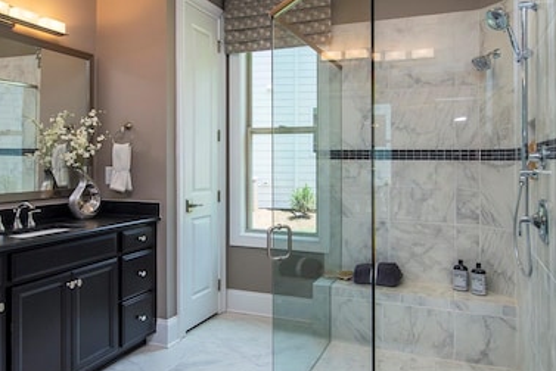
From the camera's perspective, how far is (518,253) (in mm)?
3055

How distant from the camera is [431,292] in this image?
3.50m

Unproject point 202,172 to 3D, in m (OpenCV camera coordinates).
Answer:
(-0.57, -0.09, 4.03)

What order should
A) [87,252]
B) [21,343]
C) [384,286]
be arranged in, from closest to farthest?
[21,343] < [87,252] < [384,286]

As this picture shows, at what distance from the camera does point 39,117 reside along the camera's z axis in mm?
3174

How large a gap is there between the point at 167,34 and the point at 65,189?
4.02ft

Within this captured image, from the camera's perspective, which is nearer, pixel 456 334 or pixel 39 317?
pixel 39 317

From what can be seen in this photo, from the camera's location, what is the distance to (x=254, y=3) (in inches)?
168

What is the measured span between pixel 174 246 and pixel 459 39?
2.32 metres

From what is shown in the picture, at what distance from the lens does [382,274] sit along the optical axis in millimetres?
3649

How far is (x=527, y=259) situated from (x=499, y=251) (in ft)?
2.25

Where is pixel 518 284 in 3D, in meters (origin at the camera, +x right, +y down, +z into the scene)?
(1.33, 0.57, 3.15)

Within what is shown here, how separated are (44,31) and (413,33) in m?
2.42

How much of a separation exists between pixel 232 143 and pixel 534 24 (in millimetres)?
2391

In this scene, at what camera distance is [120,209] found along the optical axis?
3656 millimetres

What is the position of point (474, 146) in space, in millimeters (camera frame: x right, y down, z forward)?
(1244, -240, 3667)

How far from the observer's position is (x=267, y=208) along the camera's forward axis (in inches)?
165

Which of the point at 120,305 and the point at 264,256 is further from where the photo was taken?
the point at 264,256

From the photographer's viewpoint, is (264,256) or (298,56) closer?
(298,56)

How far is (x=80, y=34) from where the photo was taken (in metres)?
3.57

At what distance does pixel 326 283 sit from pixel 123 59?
6.70ft

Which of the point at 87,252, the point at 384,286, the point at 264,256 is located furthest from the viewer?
the point at 264,256

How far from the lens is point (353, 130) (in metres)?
3.37
